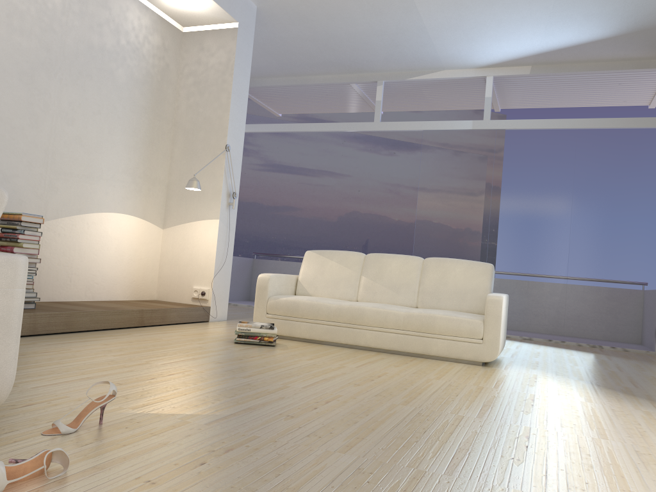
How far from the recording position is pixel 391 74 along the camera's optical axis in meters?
8.18

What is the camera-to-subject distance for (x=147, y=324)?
16.6ft

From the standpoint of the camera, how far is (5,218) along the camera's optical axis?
4138mm

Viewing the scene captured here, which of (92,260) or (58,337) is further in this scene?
(92,260)

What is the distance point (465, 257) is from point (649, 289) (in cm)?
220

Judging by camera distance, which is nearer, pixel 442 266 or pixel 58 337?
pixel 58 337

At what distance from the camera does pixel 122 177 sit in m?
5.65

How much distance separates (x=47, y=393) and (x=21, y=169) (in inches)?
110

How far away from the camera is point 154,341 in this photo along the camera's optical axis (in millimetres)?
4231

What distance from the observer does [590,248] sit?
709cm

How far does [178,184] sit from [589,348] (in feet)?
16.9

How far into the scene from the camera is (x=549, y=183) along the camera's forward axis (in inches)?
288

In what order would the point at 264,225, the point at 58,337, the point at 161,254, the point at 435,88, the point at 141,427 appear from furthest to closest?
the point at 264,225, the point at 435,88, the point at 161,254, the point at 58,337, the point at 141,427

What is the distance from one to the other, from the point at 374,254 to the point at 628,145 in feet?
12.6

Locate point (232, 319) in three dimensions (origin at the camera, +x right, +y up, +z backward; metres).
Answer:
(-1.10, -0.84, -6.52)

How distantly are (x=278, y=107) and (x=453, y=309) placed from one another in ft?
20.5

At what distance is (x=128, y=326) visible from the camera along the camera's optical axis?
482cm

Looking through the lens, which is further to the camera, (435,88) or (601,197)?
(435,88)

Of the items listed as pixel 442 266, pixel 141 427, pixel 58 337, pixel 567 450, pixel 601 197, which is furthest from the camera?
pixel 601 197

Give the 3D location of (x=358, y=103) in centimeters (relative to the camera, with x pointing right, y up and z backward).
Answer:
(51, 238, -950)

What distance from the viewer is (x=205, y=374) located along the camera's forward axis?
312 centimetres

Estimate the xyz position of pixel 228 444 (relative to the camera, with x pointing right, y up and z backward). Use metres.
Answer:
(-0.34, -0.67, -1.93)

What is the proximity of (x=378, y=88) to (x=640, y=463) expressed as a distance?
6864mm
